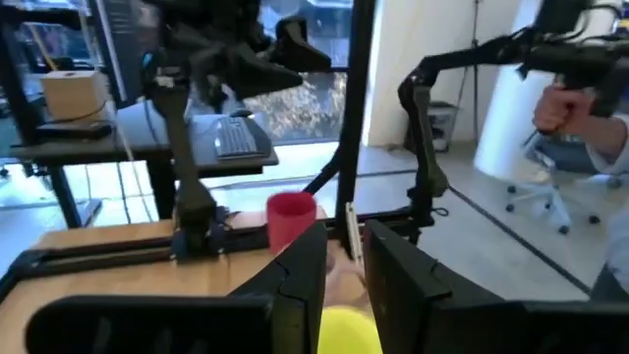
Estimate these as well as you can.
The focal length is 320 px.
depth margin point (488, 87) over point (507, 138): 0.53 meters
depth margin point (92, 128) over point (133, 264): 0.27 meters
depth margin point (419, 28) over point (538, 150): 0.72 meters
